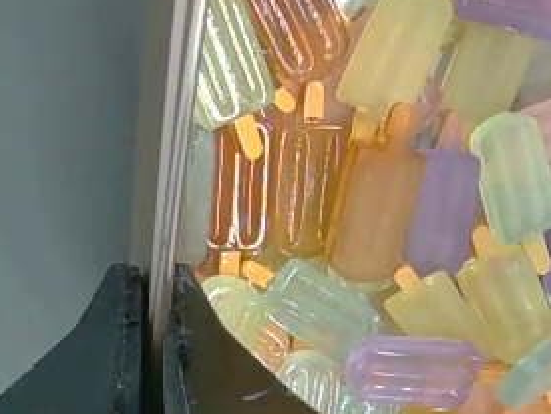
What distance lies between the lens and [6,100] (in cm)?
19.5

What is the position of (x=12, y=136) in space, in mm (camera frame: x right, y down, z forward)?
(-69, -19, 196)

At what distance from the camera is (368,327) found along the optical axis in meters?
0.171

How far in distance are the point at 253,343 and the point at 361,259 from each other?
2.9cm

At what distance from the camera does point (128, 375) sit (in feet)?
0.299

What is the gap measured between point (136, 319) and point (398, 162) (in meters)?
0.078

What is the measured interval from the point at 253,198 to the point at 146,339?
0.061 m

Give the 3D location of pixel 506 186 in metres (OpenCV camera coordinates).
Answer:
(0.048, -0.005, 0.176)

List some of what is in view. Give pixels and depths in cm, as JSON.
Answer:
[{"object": "candies", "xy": [398, 62], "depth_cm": 16.6}]

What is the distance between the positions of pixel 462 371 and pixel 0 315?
114 mm

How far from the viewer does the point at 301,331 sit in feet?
0.549

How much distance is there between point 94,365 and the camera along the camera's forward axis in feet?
0.304

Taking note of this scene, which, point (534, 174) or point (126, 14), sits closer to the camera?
point (534, 174)

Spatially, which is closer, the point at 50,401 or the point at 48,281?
the point at 50,401

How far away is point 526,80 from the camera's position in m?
0.174

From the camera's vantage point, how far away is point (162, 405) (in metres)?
0.089

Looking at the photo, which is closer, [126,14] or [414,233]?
[414,233]

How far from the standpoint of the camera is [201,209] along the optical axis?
159mm
